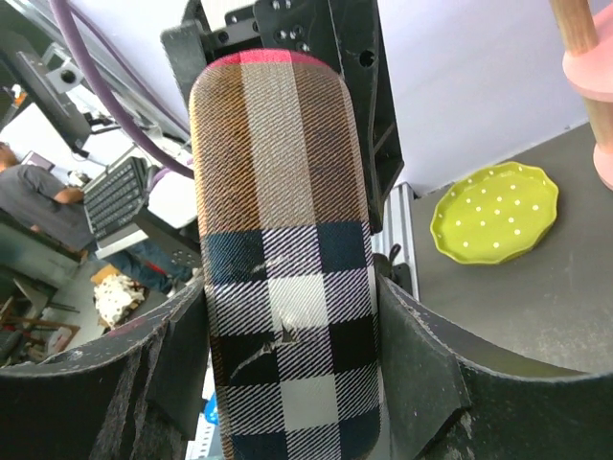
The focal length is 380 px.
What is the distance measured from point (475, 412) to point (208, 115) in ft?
0.358

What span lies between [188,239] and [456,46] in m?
0.504

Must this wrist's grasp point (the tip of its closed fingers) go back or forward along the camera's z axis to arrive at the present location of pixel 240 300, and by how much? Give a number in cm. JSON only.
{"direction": "back", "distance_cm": 3.1}

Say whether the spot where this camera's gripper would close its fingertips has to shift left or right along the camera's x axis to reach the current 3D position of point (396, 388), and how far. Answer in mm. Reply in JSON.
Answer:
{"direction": "right", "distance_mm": 32}

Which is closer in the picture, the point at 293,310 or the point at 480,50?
the point at 293,310

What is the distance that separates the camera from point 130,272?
3.083 meters

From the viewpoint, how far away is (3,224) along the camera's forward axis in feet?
13.989

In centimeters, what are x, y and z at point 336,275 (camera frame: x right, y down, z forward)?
(1.0, 1.3, 12.0)

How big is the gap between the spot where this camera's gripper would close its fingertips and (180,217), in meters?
0.360

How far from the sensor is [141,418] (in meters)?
0.076

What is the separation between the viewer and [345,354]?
119 millimetres

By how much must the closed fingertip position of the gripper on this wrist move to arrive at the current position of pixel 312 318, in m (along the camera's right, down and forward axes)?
(0.006, 0.006, -0.032)

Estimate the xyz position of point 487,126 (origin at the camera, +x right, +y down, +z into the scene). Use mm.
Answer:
(331, -196, 682)

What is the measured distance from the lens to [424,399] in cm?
9.1

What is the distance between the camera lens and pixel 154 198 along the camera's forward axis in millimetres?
462

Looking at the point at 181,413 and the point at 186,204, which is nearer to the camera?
the point at 181,413

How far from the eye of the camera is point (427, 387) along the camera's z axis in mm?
88

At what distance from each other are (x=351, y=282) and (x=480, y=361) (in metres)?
0.054

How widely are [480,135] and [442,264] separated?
26.5cm

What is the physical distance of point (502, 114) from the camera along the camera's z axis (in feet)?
2.166

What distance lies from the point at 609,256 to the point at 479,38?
1.195 ft

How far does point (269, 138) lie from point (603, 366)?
0.481 metres

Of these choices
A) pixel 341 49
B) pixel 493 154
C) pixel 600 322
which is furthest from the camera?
pixel 493 154

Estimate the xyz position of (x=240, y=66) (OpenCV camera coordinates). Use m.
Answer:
(-0.022, -0.055, 0.124)

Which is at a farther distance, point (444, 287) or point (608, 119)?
point (444, 287)

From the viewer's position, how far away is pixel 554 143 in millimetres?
614

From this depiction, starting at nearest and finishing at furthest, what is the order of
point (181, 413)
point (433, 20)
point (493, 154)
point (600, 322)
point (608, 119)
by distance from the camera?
point (181, 413) < point (600, 322) < point (608, 119) < point (433, 20) < point (493, 154)
